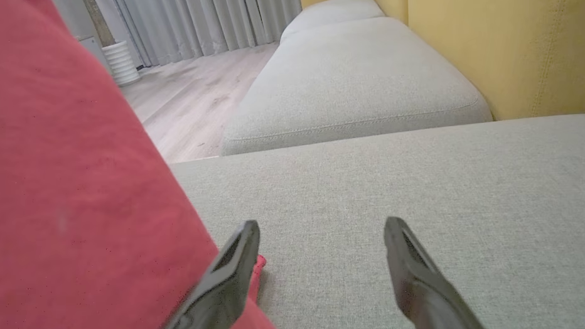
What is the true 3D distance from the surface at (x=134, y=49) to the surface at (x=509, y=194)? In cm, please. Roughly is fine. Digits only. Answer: 440
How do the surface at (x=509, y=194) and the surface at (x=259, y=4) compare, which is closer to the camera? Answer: surface at (x=509, y=194)
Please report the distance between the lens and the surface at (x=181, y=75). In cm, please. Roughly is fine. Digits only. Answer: 319
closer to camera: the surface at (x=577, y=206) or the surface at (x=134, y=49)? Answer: surface at (x=577, y=206)
